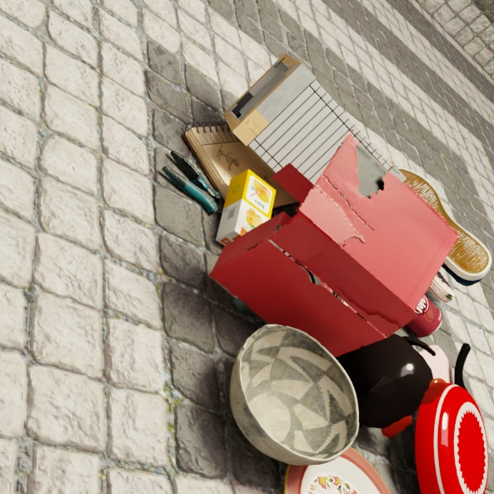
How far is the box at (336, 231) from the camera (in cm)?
95.7
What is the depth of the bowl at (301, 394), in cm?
92.4
